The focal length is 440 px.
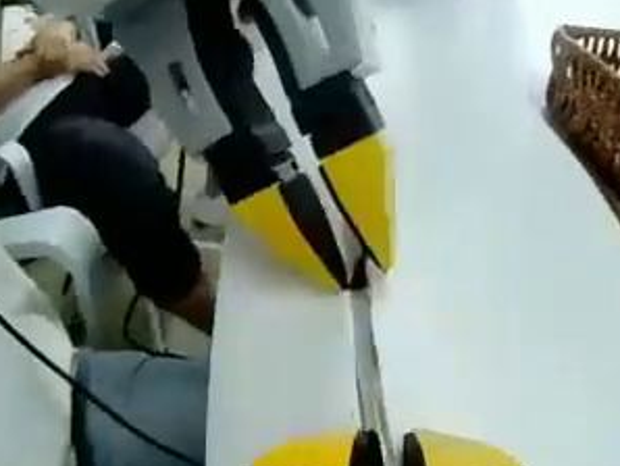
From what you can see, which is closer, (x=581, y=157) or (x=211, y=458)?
(x=211, y=458)

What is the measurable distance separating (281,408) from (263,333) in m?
0.03

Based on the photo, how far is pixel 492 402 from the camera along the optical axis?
121mm

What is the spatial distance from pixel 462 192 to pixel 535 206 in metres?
0.04

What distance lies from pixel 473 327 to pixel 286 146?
0.09m

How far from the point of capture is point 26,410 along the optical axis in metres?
0.25

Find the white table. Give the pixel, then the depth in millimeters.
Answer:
(562, 300), 143 millimeters

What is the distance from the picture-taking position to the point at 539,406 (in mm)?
116

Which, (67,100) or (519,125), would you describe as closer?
(519,125)

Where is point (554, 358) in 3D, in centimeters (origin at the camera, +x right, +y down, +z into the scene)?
(8.0, 4.2, 12.7)

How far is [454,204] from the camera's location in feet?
0.63

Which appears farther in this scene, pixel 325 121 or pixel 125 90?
pixel 125 90

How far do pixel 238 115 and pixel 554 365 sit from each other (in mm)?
136

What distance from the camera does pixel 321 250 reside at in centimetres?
15.8

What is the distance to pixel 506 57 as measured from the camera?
318 mm

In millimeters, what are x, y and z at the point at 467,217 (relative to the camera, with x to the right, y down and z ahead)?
(68, -7, 184)

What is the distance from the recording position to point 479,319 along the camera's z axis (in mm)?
145

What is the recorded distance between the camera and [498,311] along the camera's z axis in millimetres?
146
